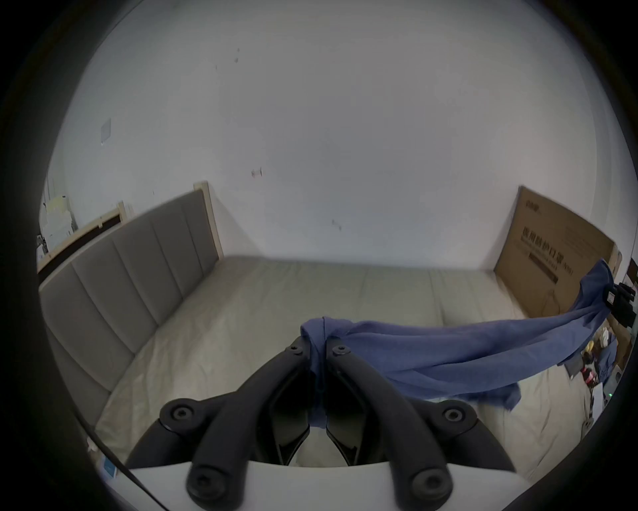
What margin of depth does the point at (328, 304) have over the point at (252, 340)? Use inches. 5.1 inches
please estimate depth for the point at (242, 145)
Use inches. 25.1 inches
need distance the point at (328, 304) to the point at (242, 145)
Use inches. 27.4 inches
Tell me how far into the scene the point at (380, 163) sits, measured from the camera. Use inches. 24.5 inches
Estimate the camera's range to the point at (395, 293). Use inches. 25.3 inches
